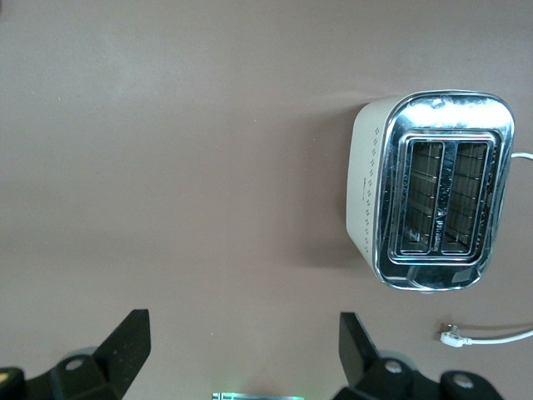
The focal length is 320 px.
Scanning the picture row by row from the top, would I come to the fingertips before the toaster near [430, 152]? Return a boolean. False.
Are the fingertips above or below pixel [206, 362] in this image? In the image, the fingertips are above pixel [206, 362].
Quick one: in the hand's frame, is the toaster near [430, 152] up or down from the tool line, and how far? Move 93 mm up.
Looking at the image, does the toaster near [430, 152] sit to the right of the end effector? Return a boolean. true
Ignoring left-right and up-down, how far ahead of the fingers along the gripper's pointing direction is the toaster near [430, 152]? 241 mm from the fingertips.
